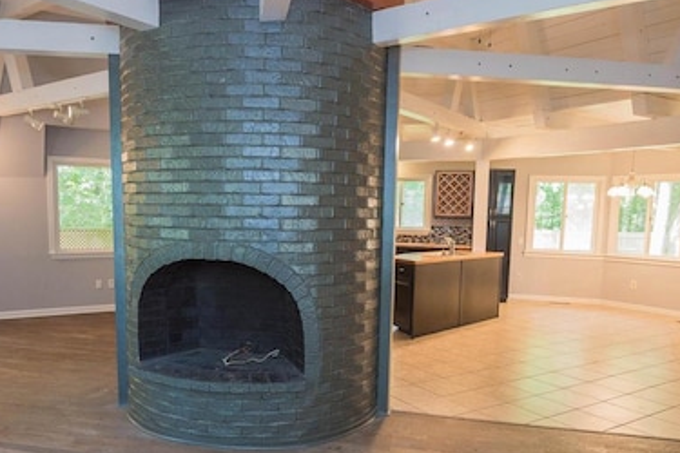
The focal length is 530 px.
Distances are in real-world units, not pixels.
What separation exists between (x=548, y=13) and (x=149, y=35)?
232 centimetres

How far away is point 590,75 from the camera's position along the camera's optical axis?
4.17 m

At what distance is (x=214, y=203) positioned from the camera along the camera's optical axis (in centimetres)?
318

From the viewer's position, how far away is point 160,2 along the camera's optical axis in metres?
3.29

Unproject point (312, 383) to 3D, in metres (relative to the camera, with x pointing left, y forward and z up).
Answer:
(0.18, 3.28, -1.00)

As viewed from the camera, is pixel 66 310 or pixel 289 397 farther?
pixel 66 310

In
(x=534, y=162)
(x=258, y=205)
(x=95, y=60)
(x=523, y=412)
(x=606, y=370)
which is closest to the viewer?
(x=258, y=205)

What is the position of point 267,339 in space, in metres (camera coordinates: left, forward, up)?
(0.58, 4.08, -0.90)

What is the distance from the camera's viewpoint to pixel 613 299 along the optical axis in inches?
340

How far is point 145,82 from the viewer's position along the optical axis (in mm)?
3355

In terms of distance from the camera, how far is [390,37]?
136 inches

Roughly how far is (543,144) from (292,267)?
5.08 meters

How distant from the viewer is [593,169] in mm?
8839

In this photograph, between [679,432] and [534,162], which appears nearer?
[679,432]

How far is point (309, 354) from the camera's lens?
10.8 feet

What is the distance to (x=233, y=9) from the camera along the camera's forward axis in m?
3.16

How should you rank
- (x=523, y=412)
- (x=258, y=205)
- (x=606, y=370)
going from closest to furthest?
(x=258, y=205) → (x=523, y=412) → (x=606, y=370)

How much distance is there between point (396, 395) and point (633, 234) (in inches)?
239

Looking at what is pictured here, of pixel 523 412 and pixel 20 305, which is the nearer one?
pixel 523 412

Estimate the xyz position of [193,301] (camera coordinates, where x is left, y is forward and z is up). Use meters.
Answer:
(1.16, 4.07, -0.60)

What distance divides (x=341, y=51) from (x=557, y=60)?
70.9 inches

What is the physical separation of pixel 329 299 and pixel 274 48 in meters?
1.55

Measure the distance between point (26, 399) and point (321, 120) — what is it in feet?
10.1
